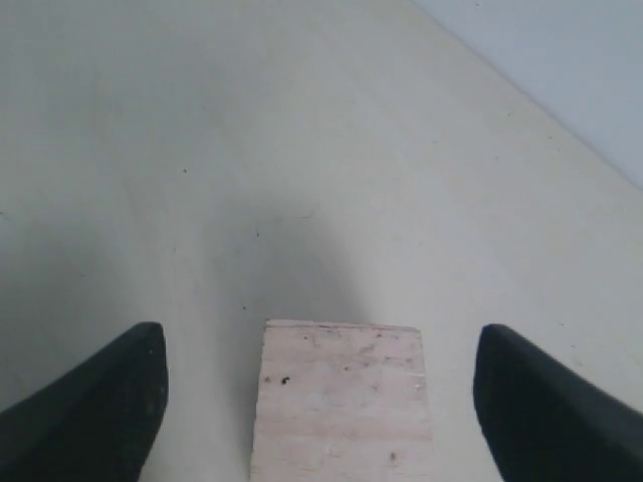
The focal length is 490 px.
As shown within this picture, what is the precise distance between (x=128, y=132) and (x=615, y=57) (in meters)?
0.310

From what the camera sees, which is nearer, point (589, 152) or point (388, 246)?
point (388, 246)

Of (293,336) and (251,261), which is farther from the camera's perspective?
(251,261)

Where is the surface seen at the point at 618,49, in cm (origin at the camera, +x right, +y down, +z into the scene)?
(17.6, -10.1, 29.4)

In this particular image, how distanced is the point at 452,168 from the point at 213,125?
16.5 centimetres

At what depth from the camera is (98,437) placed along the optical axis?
8.6cm

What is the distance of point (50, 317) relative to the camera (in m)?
0.254

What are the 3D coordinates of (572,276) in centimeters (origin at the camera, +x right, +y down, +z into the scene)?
(14.2, 3.1, 28.2)

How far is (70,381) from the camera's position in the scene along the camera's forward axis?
8.8cm

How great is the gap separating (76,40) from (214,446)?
0.326 meters

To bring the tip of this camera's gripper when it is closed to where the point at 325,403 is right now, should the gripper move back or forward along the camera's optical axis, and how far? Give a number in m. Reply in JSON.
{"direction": "forward", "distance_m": 0.054}

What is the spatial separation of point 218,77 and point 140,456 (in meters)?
0.312

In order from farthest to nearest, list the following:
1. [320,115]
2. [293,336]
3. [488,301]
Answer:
[320,115] → [488,301] → [293,336]

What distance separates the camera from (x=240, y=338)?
252 millimetres

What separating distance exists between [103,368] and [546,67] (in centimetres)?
34.7

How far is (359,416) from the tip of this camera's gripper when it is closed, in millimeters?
63

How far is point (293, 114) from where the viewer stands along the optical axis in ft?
1.153

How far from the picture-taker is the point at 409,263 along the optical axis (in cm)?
28.2

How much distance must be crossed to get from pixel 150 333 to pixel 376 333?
4.04 inches

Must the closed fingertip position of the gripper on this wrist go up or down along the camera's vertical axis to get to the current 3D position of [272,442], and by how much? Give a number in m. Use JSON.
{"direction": "down", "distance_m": 0.040}

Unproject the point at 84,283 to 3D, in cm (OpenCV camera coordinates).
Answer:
(-12.6, 3.4, 26.7)

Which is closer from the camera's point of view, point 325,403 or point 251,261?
point 325,403

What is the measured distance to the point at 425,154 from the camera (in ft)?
1.094

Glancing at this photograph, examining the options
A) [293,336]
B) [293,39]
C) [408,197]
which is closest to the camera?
[293,336]

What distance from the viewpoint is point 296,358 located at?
7.21 inches

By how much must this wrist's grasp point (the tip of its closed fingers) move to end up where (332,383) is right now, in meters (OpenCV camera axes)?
(0.003, 0.025, 0.058)

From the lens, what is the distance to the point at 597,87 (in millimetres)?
318
